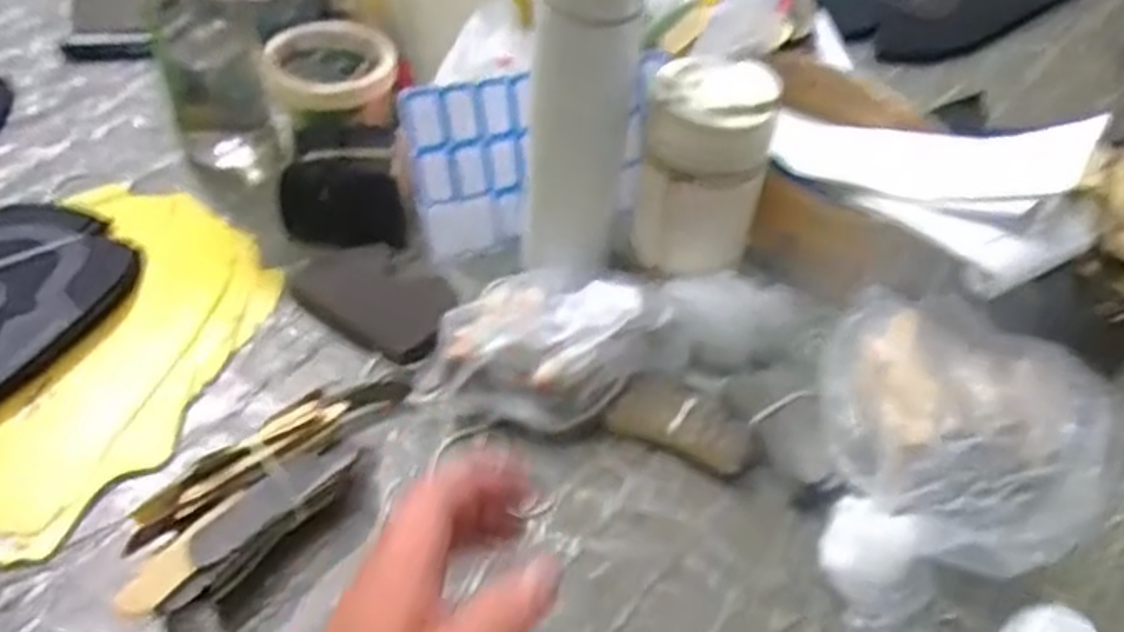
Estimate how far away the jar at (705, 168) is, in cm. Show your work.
Edge pixels: (720, 60), (687, 278)
Actual size ≈ 14.3 cm
Apparent size = √((720 − 687)² + (278 − 60)²) = 220 px
Focal length ≈ 970 px
Distance = focal length × actual size / apparent size = 970 × 14.3 / 220 = 63.0 cm
